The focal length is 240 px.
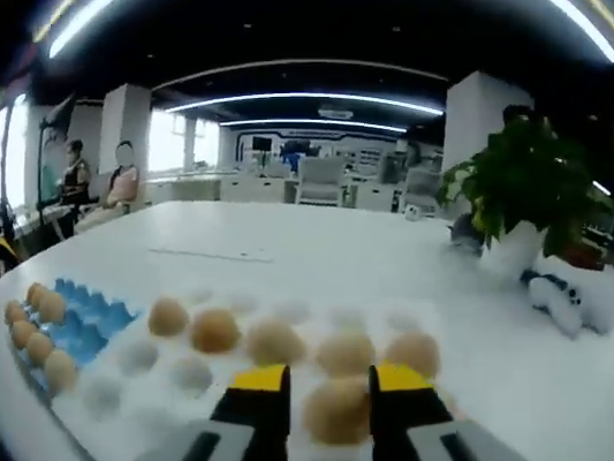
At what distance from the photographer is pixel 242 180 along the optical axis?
8.609ft

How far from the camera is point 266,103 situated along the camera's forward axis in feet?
17.972

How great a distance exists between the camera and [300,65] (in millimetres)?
3313

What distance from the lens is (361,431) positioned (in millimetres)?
92

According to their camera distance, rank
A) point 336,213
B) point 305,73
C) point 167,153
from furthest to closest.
point 167,153, point 305,73, point 336,213

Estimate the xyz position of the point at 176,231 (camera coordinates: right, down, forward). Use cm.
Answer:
(-34.7, -0.6, 57.7)

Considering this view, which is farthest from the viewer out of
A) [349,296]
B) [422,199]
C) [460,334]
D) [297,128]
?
[297,128]

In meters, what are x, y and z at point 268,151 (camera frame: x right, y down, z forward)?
(-0.951, -1.940, 5.673)

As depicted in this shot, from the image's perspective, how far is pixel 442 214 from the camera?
2.420 meters

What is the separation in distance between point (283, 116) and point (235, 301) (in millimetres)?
6082

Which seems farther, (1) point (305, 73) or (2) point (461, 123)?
(1) point (305, 73)

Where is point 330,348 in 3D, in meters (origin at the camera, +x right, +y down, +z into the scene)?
(0.015, 0.083, 0.154)

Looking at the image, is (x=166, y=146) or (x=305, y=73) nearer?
(x=305, y=73)

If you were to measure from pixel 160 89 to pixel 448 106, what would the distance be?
5.250 meters

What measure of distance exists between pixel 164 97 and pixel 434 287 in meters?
5.829

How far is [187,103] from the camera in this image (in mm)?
4548

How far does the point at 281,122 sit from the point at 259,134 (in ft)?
1.998

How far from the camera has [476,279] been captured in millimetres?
358

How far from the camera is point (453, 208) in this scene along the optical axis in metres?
2.380

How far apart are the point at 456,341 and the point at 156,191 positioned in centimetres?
358.5

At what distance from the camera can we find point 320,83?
3.972m

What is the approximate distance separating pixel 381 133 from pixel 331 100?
1.487 meters

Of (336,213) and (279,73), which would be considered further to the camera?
(279,73)
